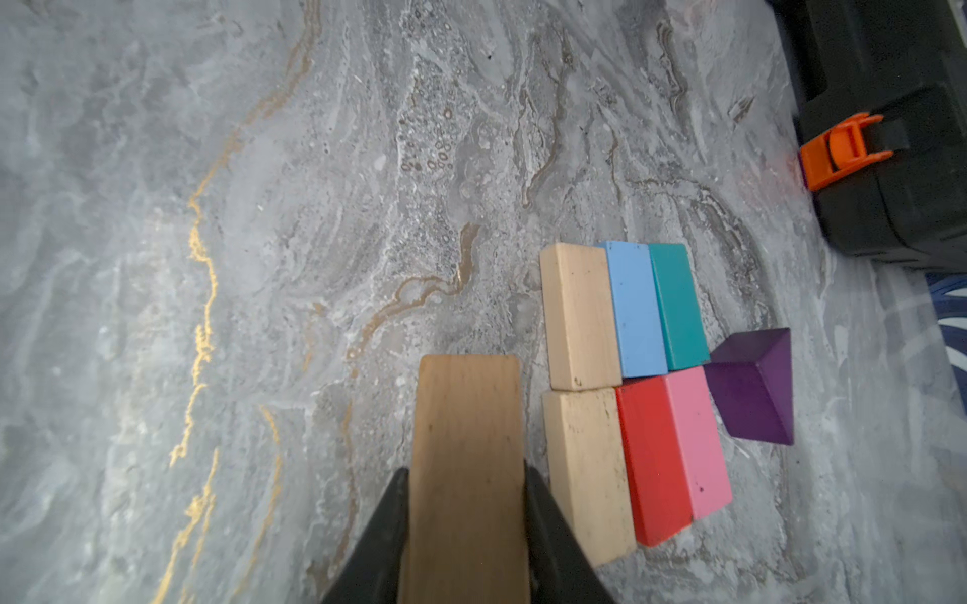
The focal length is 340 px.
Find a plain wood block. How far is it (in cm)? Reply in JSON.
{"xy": [575, 284], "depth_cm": 14.9}
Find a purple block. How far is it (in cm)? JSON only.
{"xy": [750, 368], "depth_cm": 17.4}
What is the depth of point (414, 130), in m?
0.145
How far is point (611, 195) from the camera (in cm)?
19.0
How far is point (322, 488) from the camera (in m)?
0.107
